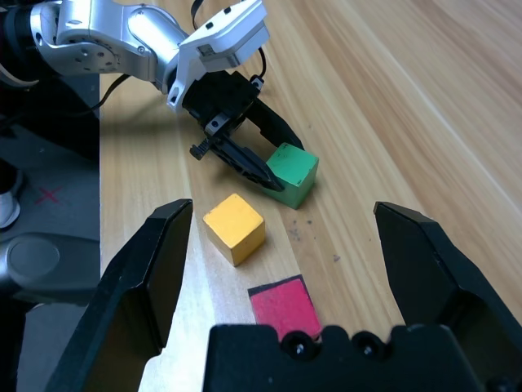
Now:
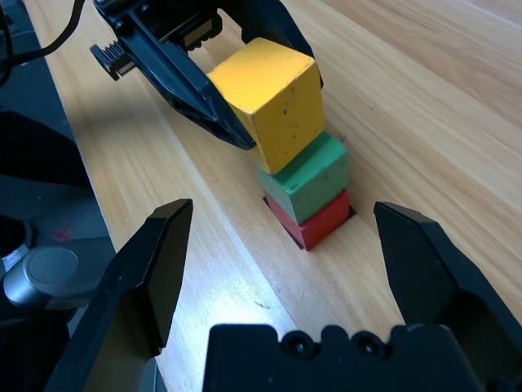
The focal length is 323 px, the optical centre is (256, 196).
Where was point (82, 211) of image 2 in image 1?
[77, 179]
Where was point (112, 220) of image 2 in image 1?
[105, 253]
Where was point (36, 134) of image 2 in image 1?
[61, 96]
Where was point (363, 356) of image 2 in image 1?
on the gripper
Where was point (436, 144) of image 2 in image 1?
hidden
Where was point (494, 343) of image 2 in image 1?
on the gripper
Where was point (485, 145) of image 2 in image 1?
hidden
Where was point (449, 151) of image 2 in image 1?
hidden
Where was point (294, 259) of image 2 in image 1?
hidden
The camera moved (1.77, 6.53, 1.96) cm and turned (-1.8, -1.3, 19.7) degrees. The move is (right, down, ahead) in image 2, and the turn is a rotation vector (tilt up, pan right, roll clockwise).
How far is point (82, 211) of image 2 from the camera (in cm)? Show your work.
Match in image 1: (77, 179)
Lens distortion: small
Corrected for the turn = (77, 179) rotated by (1.8, 1.3, -19.7) degrees = (89, 229)
Disparity in y = 229 - 211 = 18 px
Pixels from centre = 229 - 196 = 33 px
Depth = (focal length · move down - pixels from centre · move ahead) / disparity = (323 · 6.53 - 33 · 1.96) / 18 = (2109.19 - 64.68) / 18 = 2044.51 / 18 = 113.6 cm
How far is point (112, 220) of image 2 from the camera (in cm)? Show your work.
Match in image 1: (105, 253)
Lens distortion: small
Corrected for the turn = (105, 253) rotated by (1.8, 1.3, -19.7) degrees = (141, 288)
Disparity in y = 288 - 220 = 68 px
Pixels from centre = 288 - 196 = 92 px
Depth = (focal length · move down - pixels from centre · move ahead) / disparity = (323 · 6.53 - 92 · 1.96) / 68 = (2109.19 - 180.32) / 68 = 1928.87 / 68 = 28.4 cm
